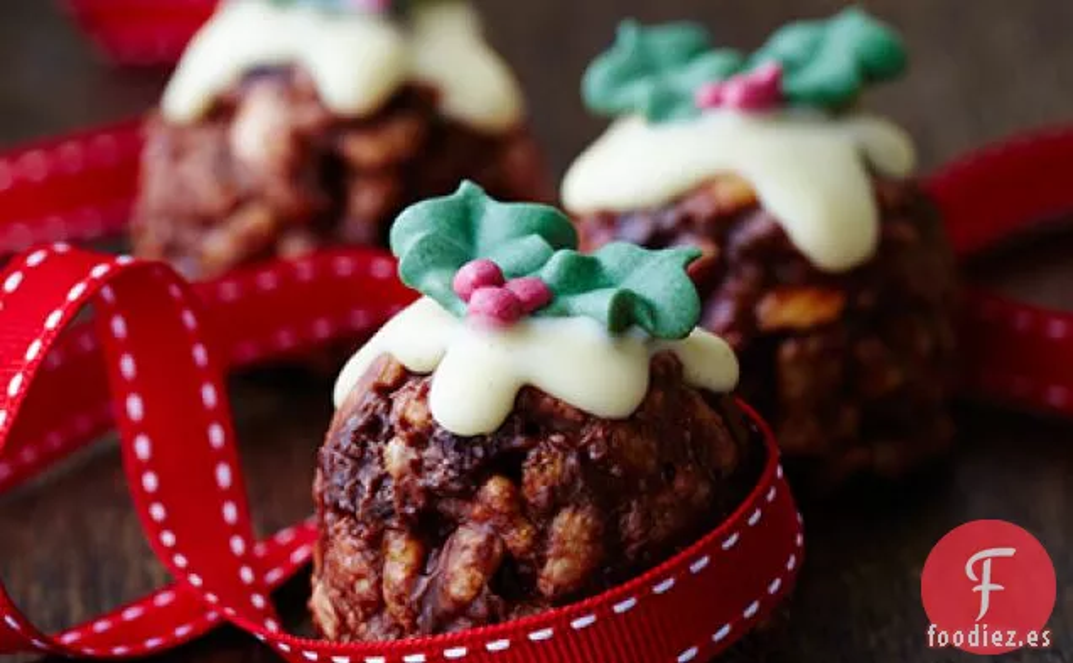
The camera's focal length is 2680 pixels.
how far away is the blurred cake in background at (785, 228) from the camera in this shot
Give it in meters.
0.298
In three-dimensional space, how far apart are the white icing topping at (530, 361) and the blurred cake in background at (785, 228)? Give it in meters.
0.055
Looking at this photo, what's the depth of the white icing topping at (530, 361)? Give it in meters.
0.253
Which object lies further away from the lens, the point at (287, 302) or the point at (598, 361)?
point at (287, 302)
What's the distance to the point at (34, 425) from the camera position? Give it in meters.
0.328
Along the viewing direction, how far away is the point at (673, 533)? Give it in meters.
0.257
